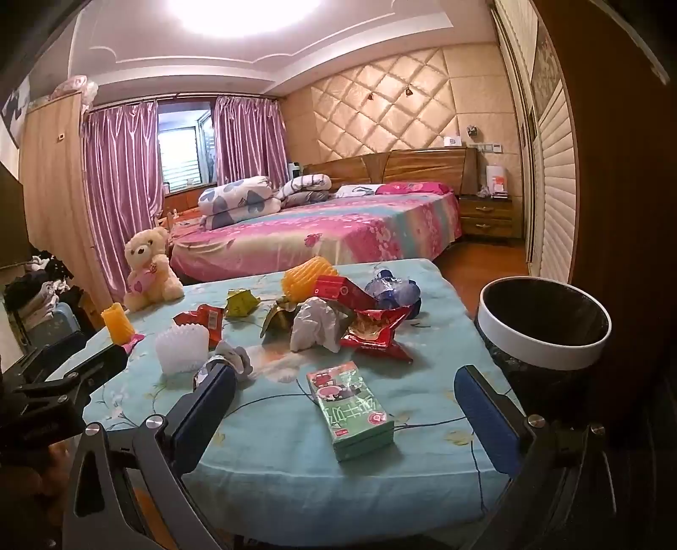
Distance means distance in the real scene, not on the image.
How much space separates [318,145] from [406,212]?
2.106m

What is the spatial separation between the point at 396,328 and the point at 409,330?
1.8 centimetres

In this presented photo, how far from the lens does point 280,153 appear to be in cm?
285.8

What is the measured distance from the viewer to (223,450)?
20.1 cm

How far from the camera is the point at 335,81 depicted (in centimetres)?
222.4

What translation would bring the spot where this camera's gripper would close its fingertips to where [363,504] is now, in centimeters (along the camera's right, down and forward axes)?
(1.2, 11.4, 1.3)

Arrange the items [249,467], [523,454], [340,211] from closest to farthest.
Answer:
[523,454] < [249,467] < [340,211]

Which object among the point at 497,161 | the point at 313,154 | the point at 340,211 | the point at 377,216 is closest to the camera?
the point at 377,216

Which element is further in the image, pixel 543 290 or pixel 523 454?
pixel 543 290

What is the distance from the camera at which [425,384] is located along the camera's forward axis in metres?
0.243

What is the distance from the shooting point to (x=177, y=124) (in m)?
2.182

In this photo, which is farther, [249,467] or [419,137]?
[419,137]

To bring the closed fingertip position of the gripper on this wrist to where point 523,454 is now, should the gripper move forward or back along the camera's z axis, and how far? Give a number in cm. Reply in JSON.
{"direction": "back", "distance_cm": 7.7}

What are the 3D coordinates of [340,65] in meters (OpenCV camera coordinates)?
(-0.043, -2.336, 1.977)

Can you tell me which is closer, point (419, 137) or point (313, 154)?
point (419, 137)

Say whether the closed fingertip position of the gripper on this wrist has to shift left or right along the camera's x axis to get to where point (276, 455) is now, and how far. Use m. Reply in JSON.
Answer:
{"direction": "left", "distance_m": 0.061}

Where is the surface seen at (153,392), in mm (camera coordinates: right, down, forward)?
(-279, 146, 289)

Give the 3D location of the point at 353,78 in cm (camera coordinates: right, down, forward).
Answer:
(8.6, -226.2, 211.9)

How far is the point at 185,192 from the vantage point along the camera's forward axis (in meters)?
2.155

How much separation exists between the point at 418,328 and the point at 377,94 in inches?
106.80

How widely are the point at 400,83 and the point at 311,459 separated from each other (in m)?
2.826

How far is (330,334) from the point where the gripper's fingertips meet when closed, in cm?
19.4

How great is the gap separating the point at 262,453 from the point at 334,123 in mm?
3072

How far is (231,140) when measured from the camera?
2.301 metres

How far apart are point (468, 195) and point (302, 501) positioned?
2.357 meters

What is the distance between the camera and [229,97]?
7.031 ft

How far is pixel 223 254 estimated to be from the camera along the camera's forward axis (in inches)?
47.01
